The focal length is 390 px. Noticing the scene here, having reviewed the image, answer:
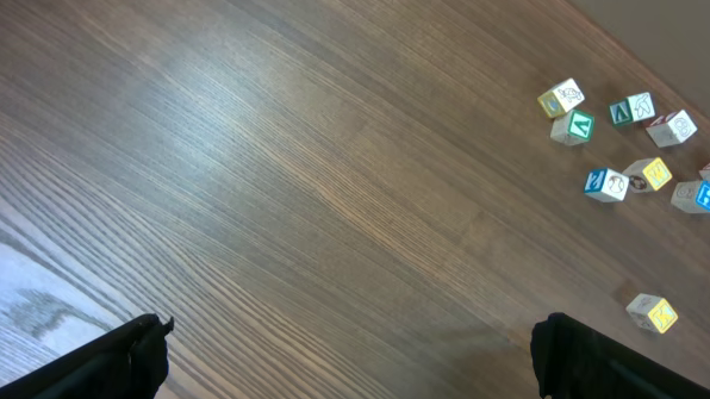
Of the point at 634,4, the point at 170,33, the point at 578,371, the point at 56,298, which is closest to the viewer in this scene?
the point at 578,371

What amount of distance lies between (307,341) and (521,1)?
479mm

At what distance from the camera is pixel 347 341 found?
0.415 m

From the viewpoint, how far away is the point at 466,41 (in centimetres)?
46.3

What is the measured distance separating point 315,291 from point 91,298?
0.222 metres

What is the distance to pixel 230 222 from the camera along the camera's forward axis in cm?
40.6

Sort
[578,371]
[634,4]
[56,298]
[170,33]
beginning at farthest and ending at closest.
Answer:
[634,4]
[170,33]
[56,298]
[578,371]

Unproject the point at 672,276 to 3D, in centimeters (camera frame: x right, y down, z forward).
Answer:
(39.9, 9.7, 48.0)

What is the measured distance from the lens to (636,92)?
1.622ft

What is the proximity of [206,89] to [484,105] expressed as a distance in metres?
0.317

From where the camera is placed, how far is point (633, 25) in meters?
0.481

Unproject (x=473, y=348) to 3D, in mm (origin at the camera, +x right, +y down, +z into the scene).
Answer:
(134, 168, 435)

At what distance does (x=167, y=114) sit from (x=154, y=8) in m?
0.117

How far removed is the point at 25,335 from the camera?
37.2cm

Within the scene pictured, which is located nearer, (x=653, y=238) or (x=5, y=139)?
(x=5, y=139)

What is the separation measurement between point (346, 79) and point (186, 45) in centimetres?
17.5

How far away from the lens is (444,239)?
44.0 cm

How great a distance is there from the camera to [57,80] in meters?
0.391

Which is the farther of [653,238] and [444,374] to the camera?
[653,238]

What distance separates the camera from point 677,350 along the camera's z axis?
473 mm

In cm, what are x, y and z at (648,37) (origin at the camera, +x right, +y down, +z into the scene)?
(37.1, -20.5, 48.2)

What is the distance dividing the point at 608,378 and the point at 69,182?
46.2 cm

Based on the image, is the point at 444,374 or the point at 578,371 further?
the point at 444,374
